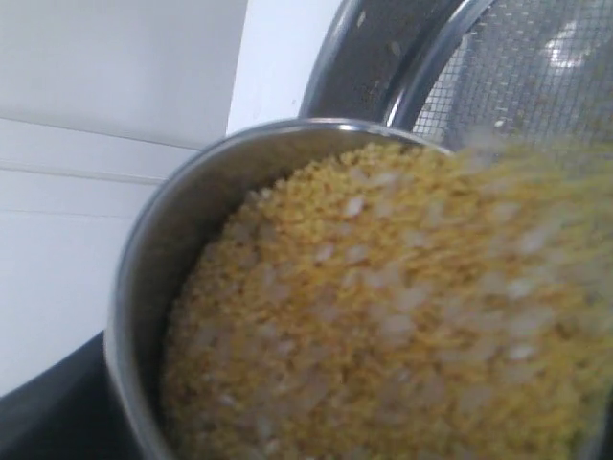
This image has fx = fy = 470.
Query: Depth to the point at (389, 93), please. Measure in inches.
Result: 6.5
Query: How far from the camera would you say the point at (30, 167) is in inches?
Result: 24.6
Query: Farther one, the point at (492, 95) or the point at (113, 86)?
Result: point at (113, 86)
